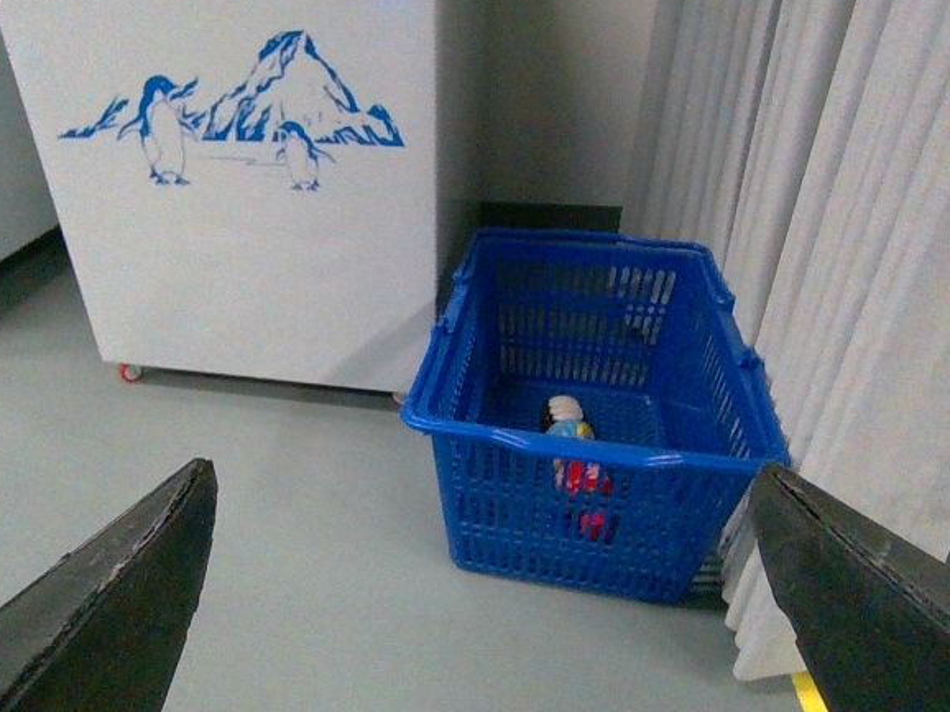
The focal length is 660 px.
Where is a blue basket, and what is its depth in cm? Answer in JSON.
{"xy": [612, 321], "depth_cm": 93.1}
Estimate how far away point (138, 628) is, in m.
0.079
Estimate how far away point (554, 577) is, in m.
0.716
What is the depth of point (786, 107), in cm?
58.9
